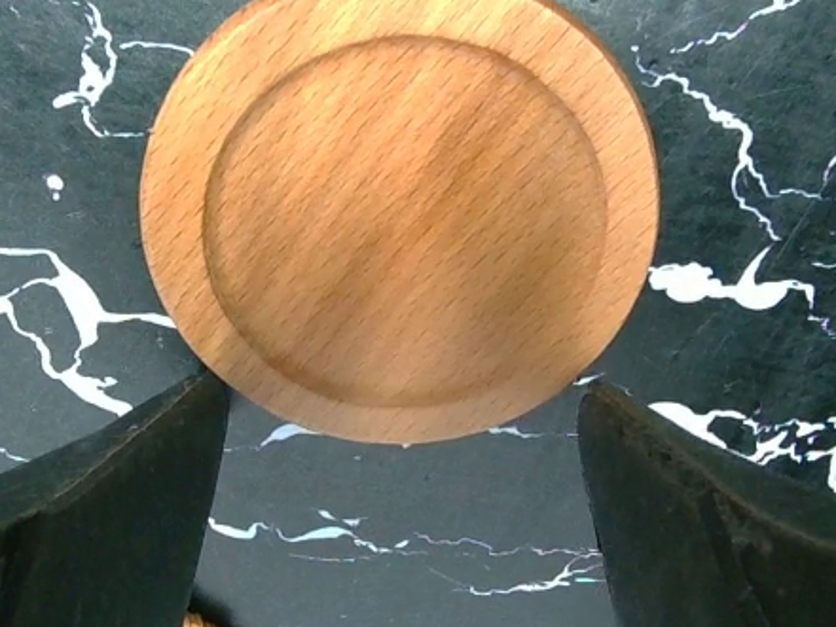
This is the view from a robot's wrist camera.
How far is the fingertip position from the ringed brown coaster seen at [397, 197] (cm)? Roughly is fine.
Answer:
My estimate: 5 cm.
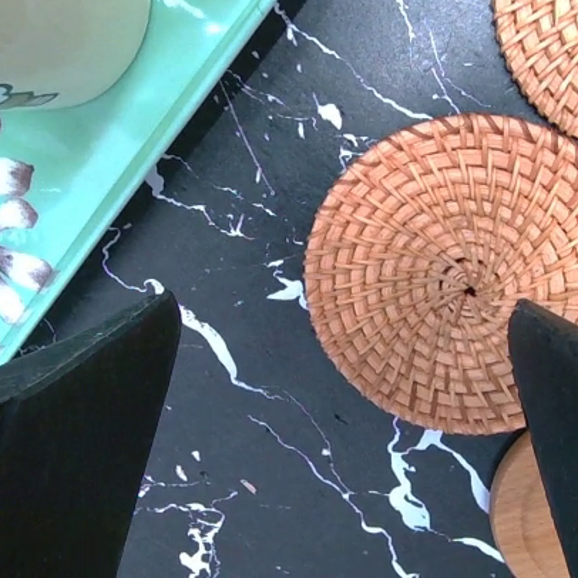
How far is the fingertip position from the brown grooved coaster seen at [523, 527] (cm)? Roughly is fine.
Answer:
My estimate: 11 cm.
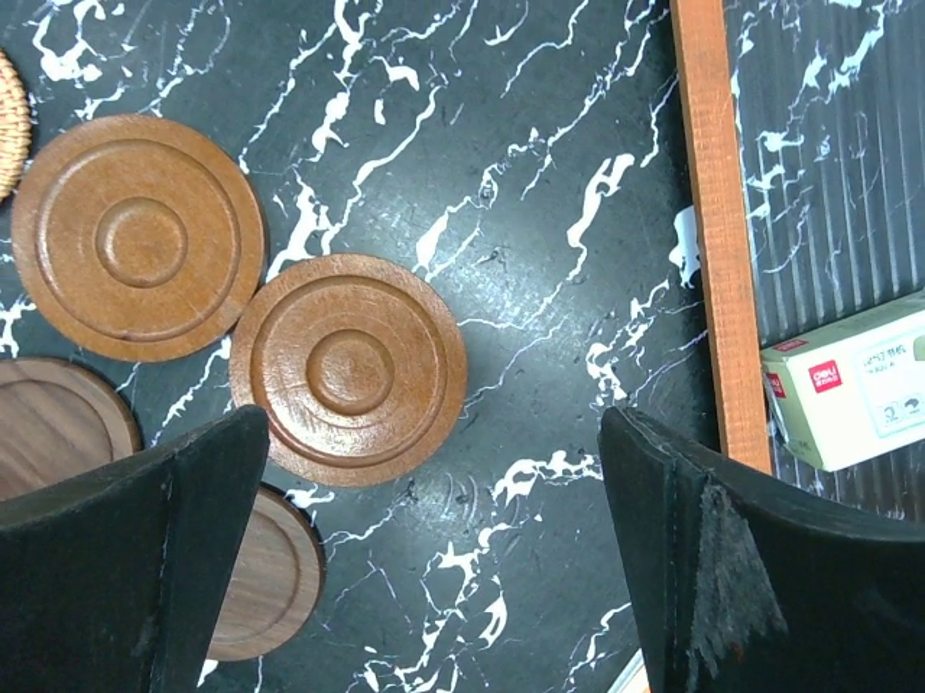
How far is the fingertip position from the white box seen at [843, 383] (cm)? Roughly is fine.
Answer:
My estimate: 20 cm.
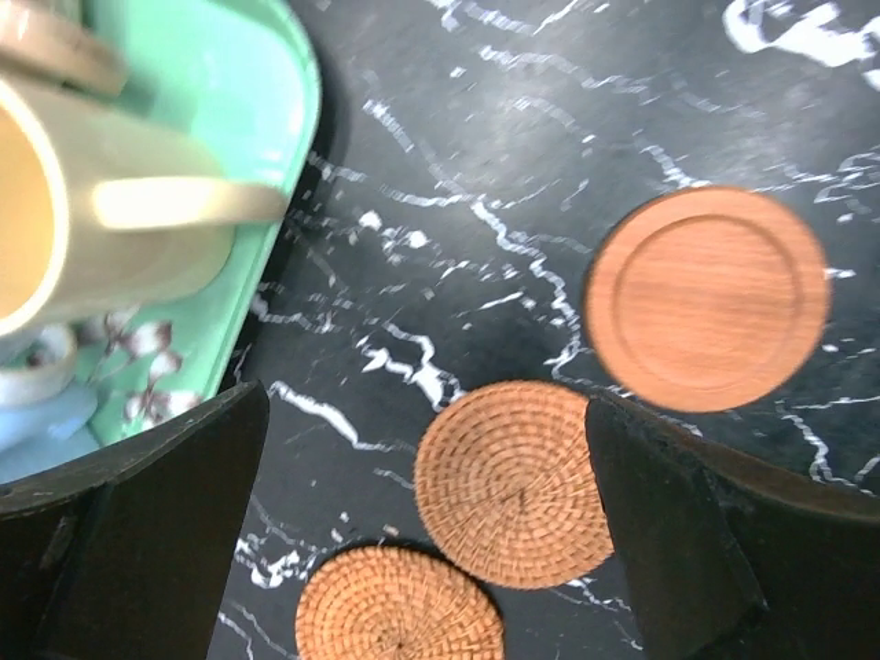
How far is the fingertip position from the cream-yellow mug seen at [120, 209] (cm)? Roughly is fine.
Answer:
My estimate: 11 cm.
